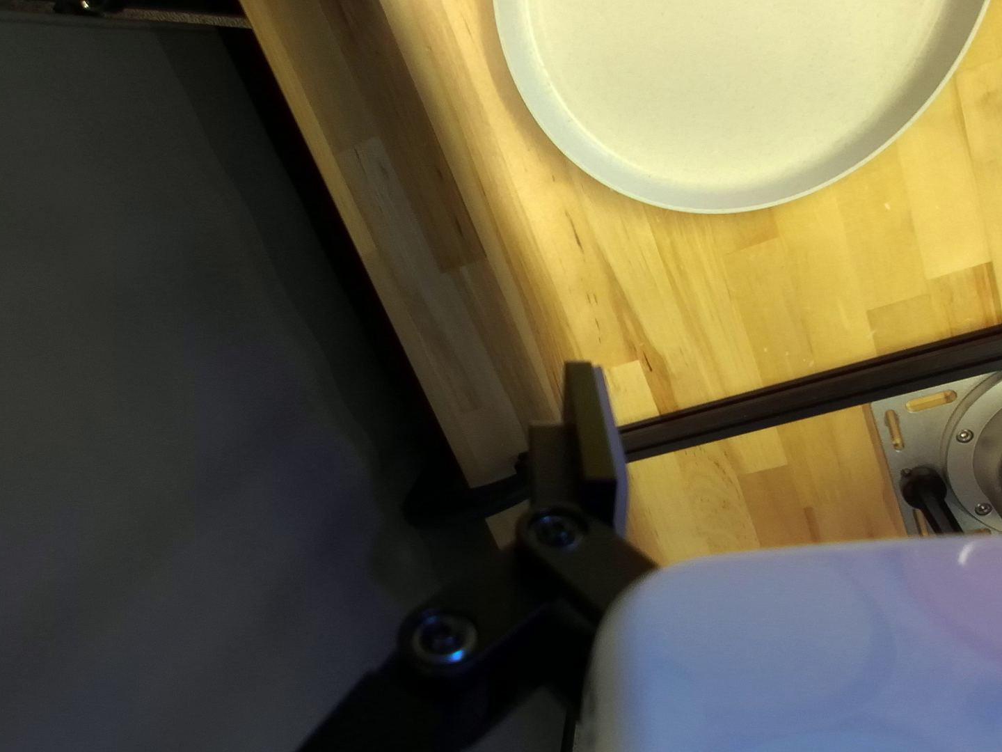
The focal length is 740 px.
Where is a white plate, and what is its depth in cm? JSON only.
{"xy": [717, 103], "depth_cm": 41.7}
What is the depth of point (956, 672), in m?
0.06
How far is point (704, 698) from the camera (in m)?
0.07
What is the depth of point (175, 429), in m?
0.45
